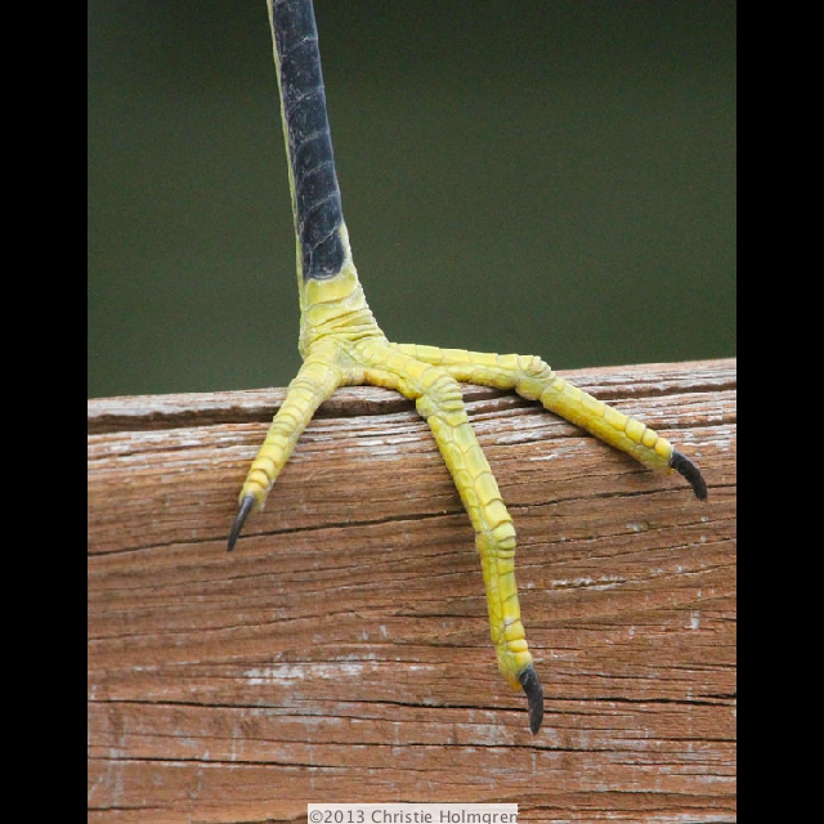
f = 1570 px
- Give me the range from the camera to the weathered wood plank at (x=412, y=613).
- Approximately 10.2 inches.
